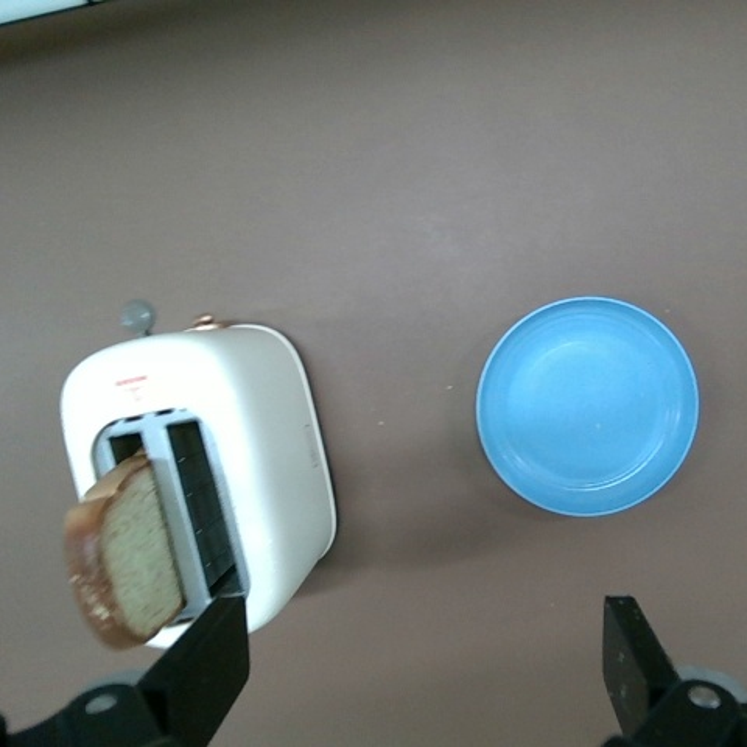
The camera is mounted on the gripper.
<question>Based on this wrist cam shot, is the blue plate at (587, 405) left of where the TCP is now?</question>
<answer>No.</answer>
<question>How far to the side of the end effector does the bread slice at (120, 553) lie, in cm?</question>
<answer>Left 20.1 cm.</answer>
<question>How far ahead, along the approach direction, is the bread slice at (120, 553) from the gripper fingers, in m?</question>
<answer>0.196 m.</answer>
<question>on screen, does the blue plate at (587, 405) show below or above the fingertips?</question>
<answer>Above.</answer>
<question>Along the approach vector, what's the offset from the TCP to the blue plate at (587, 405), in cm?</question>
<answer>39.7 cm.</answer>
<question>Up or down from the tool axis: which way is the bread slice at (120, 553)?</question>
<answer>Down.</answer>
